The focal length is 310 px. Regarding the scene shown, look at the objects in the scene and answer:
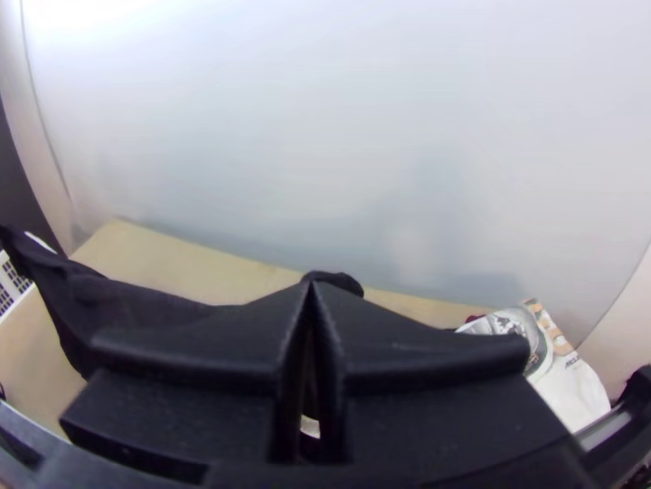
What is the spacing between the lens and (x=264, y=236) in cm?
70.1

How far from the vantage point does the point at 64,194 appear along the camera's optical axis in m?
0.949

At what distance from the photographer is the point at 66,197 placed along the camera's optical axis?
96.1 cm

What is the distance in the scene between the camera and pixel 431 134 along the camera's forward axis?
0.452m

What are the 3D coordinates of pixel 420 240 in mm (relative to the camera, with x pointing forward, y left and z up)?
(587, -185, 5)

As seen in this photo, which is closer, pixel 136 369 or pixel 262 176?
pixel 136 369

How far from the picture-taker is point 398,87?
1.374ft

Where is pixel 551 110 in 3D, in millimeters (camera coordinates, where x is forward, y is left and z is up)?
(359, -362, 195)

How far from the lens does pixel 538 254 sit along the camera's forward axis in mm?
527

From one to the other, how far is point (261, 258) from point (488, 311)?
0.533 m

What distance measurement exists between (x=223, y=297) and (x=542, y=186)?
2.125ft

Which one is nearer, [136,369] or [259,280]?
[136,369]

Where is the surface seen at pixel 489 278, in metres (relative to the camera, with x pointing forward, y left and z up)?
(0.594, -0.347, -0.080)

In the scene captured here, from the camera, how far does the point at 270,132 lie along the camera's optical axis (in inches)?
20.91

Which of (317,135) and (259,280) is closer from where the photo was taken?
(317,135)

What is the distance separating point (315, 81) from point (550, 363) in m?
0.541

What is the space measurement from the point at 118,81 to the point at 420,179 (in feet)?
2.325

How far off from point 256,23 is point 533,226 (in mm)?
615

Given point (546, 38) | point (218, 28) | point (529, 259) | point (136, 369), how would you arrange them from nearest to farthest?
1. point (136, 369)
2. point (546, 38)
3. point (218, 28)
4. point (529, 259)

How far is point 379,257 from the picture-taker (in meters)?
0.641

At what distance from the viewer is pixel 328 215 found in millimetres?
612

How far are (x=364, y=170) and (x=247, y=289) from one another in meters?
0.338

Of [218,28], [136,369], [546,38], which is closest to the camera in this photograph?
[136,369]
